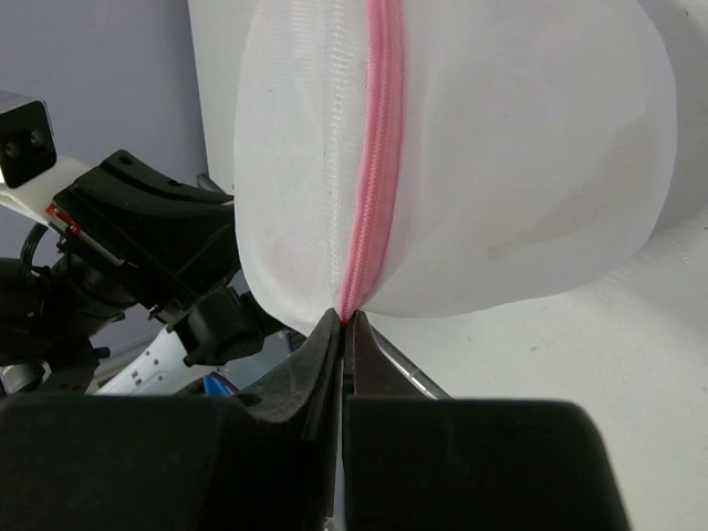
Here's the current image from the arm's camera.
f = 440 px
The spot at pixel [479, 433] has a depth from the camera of 32mm.
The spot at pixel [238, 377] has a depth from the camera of 892mm.
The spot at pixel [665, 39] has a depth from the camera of 191mm.
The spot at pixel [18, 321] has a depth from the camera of 276mm.
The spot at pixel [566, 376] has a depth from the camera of 295mm.
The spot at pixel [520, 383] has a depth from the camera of 330mm.
